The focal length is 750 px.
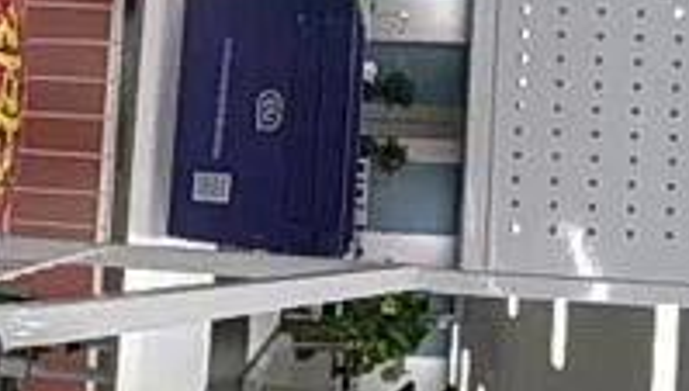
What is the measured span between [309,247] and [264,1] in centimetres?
45.8

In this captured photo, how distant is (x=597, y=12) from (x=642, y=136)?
8.7 centimetres

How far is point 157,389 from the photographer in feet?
4.566

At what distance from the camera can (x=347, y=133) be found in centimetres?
134.1

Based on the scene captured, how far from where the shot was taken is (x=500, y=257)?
508 millimetres

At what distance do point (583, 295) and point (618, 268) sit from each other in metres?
0.028

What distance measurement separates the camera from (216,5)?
1379 millimetres

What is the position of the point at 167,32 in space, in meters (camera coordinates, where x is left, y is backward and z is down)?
(0.318, -1.315, -0.292)

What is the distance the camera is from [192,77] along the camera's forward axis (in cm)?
138.1

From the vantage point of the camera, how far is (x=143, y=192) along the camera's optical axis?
49.39 inches

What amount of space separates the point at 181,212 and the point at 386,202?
8.448 m

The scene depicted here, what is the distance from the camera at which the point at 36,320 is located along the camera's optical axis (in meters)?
0.282

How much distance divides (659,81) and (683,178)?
0.065 m

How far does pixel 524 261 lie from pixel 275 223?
2.860ft

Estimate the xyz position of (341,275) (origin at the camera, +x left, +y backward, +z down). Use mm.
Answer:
(3, -441, 46)

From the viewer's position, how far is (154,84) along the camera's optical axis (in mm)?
1268

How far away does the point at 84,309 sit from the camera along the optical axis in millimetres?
299

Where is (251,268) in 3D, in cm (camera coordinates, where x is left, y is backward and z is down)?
(6.5, -51.5, 4.9)
